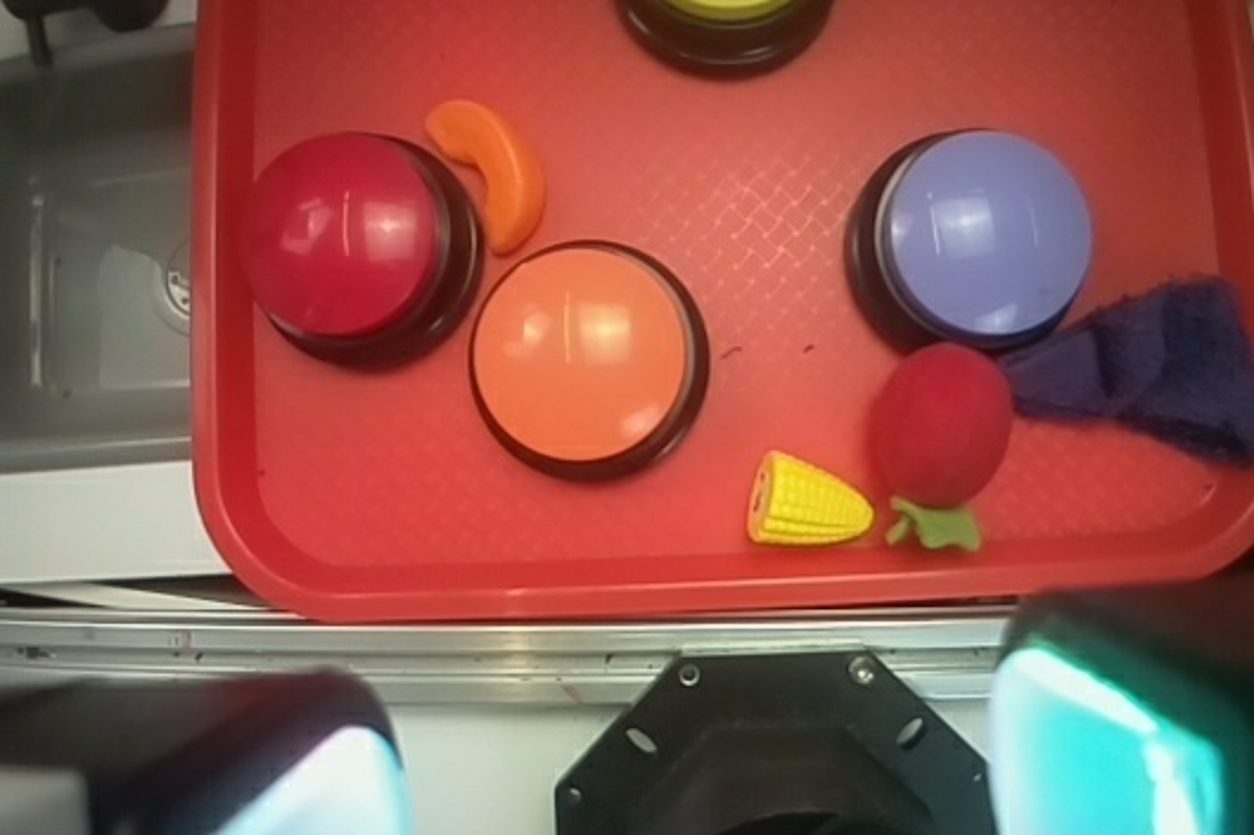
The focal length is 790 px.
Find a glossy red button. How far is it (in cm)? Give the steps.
Pixel: (349, 240)
Edges: (346, 131), (375, 364)
Apparent size = sqrt((375 - 346)^2 + (364 - 131)^2) = 235 px
Actual size: about 8.1 cm
Distance from the camera = focal length * actual size / apparent size = 790 * 8.1 / 235 = 27.2 cm
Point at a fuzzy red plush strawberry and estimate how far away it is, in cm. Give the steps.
Pixel: (939, 425)
Edges: (941, 345), (941, 546)
Apparent size = 546 - 345 = 201 px
Actual size: about 6.7 cm
Distance from the camera = focal length * actual size / apparent size = 790 * 6.7 / 201 = 26.3 cm
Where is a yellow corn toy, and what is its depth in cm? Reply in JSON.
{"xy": [807, 504], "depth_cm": 26.7}
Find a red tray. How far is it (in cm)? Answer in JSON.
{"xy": [292, 544], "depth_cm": 28.9}
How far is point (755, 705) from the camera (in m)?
0.270
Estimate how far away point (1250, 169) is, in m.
0.283
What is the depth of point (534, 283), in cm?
25.9
